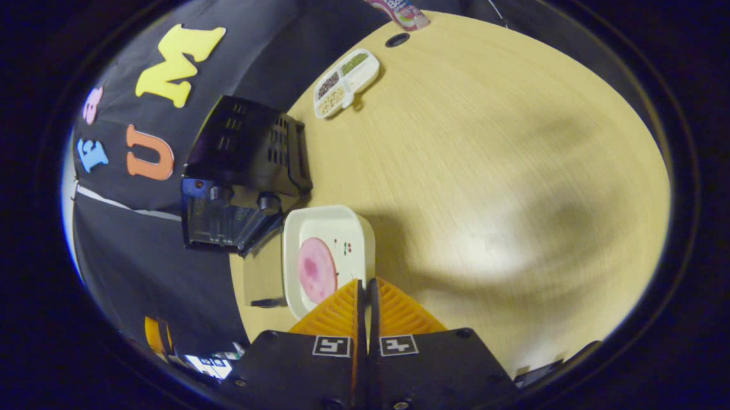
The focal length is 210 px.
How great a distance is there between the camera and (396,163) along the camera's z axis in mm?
214

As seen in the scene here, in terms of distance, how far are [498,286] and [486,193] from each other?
3.46 inches

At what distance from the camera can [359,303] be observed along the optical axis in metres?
0.111

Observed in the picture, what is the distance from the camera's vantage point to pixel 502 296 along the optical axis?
11.9cm

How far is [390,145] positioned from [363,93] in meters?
0.133

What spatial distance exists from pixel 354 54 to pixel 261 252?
52.8cm

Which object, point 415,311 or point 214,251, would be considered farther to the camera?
point 214,251

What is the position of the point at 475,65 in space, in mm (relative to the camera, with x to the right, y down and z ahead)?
(127, -181, 152)

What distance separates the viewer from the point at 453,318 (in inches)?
5.59

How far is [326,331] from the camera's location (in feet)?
0.266

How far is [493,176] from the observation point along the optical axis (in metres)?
0.143

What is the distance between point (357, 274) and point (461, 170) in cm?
13.7

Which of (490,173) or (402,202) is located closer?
(490,173)

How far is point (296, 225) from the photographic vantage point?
0.232 meters

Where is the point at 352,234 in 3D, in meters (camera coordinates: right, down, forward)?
(-0.011, 0.029, 0.176)

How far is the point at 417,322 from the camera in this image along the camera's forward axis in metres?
0.086

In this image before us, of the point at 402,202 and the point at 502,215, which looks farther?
the point at 402,202

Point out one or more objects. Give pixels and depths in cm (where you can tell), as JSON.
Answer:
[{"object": "white divided tray", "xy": [346, 82], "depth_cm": 28.6}, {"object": "pink round slice", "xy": [317, 268]}, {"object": "white square plate", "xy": [334, 246], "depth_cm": 19.2}]
